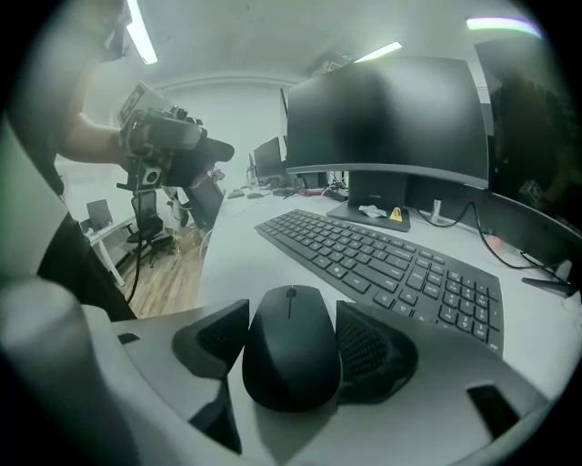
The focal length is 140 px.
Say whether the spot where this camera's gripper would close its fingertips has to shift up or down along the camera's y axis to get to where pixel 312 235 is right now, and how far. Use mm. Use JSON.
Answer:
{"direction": "up", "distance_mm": 51}

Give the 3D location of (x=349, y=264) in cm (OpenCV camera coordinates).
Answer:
(6.9, 3.7, 15.6)

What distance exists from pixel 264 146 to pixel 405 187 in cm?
121.6

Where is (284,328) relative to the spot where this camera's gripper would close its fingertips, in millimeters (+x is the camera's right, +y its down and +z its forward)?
(2, 5, -31)

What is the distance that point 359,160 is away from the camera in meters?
0.293

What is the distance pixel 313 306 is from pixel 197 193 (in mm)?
571

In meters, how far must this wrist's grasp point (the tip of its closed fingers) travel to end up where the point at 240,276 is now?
0.094

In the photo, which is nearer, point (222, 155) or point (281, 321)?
point (281, 321)

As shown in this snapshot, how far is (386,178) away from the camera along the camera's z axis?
332 millimetres

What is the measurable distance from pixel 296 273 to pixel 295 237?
0.082 m

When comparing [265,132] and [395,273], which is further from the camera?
[265,132]

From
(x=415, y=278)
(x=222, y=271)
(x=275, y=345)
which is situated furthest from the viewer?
(x=222, y=271)

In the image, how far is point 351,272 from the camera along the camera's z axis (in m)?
0.145

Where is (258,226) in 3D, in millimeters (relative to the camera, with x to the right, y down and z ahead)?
(-77, -18, 315)

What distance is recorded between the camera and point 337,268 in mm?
156

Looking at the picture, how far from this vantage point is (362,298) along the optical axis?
4.55 inches

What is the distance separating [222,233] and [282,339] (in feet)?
1.034

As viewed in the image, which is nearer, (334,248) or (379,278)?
(379,278)

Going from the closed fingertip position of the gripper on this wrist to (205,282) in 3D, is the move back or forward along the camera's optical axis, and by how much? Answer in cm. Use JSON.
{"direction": "forward", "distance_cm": 6.1}

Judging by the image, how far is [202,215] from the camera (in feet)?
1.610

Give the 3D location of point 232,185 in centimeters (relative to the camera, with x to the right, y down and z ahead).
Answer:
(-111.9, -91.7, 239.1)

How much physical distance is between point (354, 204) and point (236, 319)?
1.477 ft

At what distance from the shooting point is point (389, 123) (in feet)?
0.725

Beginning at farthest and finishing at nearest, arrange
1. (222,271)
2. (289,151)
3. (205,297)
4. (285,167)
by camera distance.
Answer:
1. (285,167)
2. (289,151)
3. (222,271)
4. (205,297)

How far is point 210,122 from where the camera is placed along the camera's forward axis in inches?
74.42

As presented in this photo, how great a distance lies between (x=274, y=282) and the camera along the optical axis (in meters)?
0.161

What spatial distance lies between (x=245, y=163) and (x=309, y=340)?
9.359 ft
